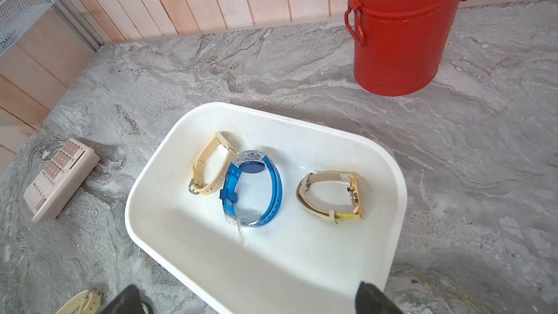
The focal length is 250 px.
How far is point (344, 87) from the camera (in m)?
0.329
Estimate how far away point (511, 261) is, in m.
0.193
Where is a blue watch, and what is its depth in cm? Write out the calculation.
Pixel: (250, 162)
Endpoints: (225, 180), (281, 199)
Span in the image = sqrt((281 - 225)**2 + (199 - 180)**2) = 59 px
Physical span ~ 6.6 cm
Depth = focal length * physical span / span in the image = 250 * 6.6 / 59 = 28.0 cm
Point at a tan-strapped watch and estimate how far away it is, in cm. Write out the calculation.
Pixel: (332, 216)
Endpoints: (297, 200), (359, 196)
Span in the image = sqrt((359 - 297)**2 + (200 - 196)**2) = 62 px
Physical span ~ 6.1 cm
Depth = focal length * physical span / span in the image = 250 * 6.1 / 62 = 24.6 cm
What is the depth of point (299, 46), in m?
0.401
